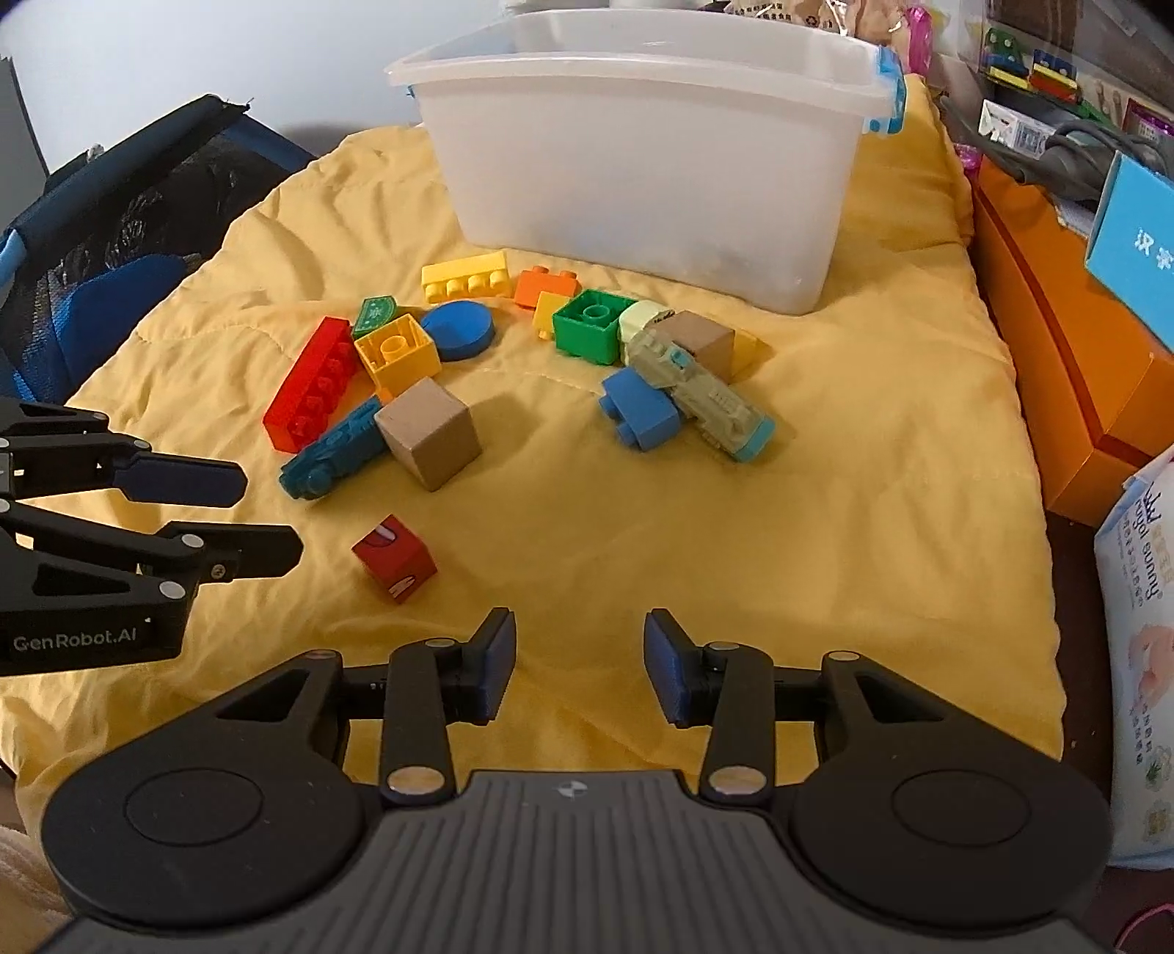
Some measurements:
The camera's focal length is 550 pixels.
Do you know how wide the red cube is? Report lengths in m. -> 0.026
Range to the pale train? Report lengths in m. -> 0.199
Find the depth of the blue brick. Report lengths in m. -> 0.211
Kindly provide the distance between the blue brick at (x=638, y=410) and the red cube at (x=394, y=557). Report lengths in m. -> 0.107
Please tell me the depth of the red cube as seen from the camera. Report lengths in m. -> 0.178
